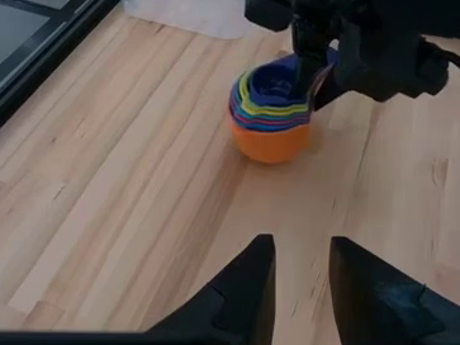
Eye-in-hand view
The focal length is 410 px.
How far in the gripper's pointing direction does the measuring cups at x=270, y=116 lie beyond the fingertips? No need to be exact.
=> 274 mm.
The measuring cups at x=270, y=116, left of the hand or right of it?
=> Left.
